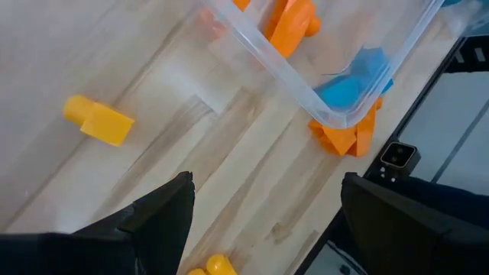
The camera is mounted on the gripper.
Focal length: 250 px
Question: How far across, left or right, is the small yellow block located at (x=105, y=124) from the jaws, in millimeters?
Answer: Approximately 146 millimeters to the left.

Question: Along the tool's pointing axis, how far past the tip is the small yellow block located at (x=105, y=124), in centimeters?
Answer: Looks like 12.9 centimeters.

